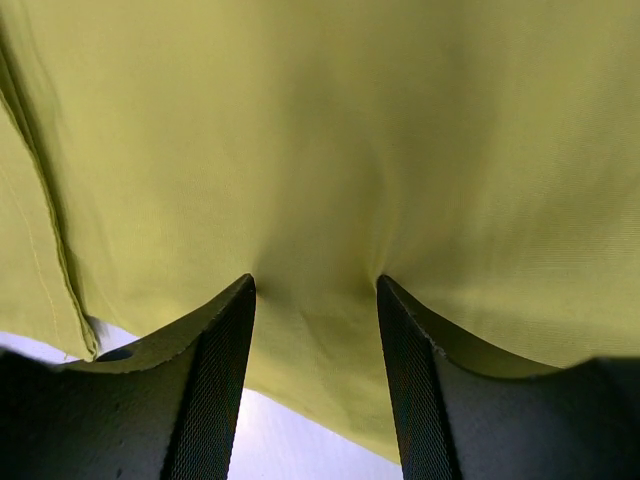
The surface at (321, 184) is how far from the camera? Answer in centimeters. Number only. 13.4
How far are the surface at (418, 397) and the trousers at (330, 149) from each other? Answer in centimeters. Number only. 7.9
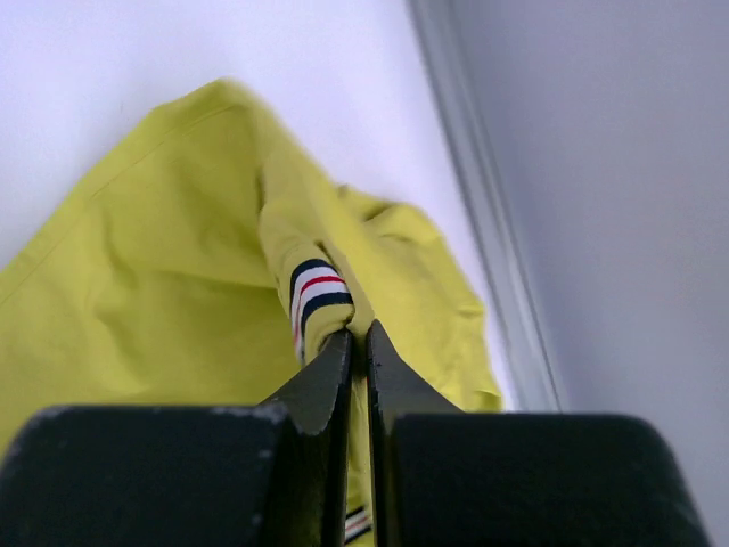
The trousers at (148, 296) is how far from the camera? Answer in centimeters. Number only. 31.6
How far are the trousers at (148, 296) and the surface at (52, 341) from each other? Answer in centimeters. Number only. 6.4
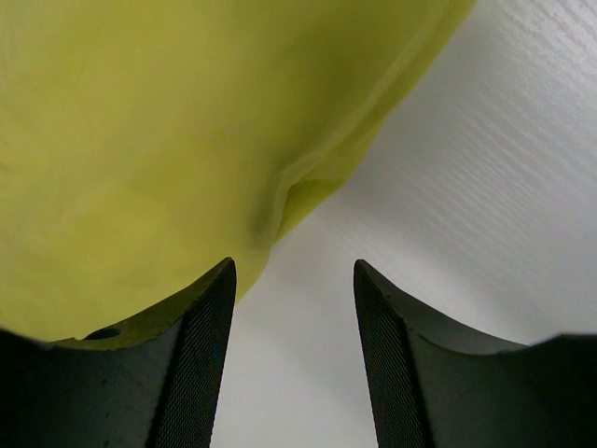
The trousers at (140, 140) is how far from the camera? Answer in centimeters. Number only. 21.8
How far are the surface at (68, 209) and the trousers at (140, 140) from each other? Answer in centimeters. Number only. 10.6
